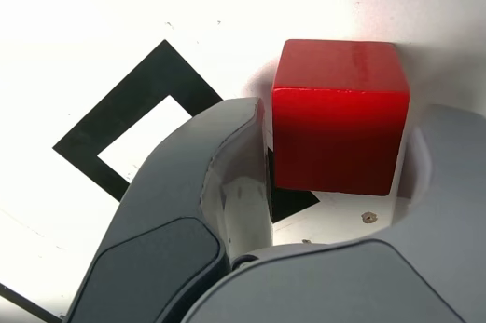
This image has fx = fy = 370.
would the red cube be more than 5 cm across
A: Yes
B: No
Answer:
B: No
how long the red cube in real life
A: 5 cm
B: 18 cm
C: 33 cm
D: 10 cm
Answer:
A: 5 cm
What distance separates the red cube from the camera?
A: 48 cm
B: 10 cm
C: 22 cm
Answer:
B: 10 cm
